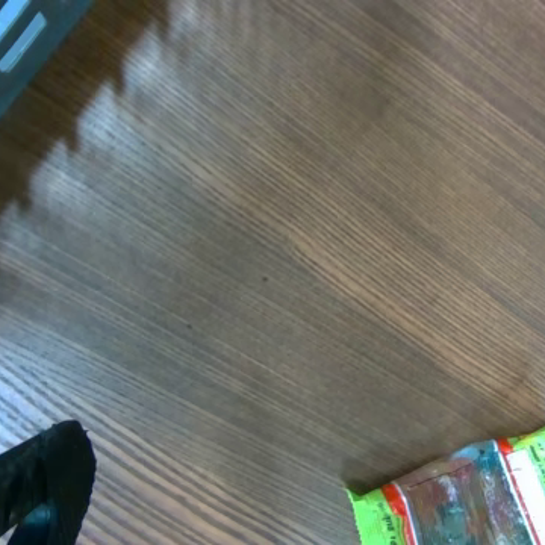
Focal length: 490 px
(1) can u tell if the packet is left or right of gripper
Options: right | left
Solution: right
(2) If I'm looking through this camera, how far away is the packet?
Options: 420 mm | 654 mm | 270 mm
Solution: 270 mm
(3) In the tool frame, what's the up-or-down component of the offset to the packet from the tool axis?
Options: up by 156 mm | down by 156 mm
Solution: down by 156 mm
